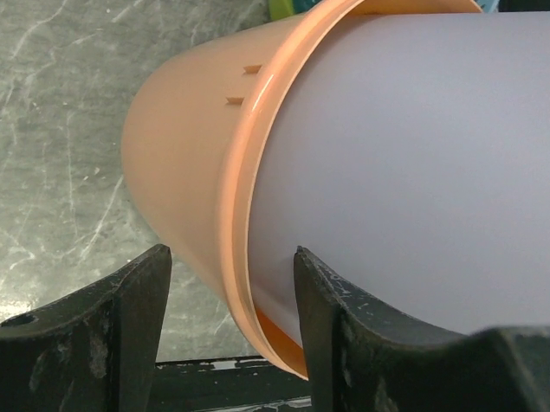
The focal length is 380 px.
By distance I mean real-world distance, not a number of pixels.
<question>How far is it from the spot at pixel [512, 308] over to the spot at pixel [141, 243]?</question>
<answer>About 364 mm</answer>
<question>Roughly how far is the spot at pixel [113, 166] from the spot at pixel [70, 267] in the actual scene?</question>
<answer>About 113 mm</answer>
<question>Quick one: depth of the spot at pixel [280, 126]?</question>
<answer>About 150 mm</answer>
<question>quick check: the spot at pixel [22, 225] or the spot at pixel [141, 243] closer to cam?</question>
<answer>The spot at pixel [22, 225]</answer>
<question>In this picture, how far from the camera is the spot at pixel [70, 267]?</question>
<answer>About 369 mm</answer>
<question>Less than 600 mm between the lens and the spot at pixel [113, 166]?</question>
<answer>Yes</answer>
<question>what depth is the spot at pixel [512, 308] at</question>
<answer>About 105 mm</answer>
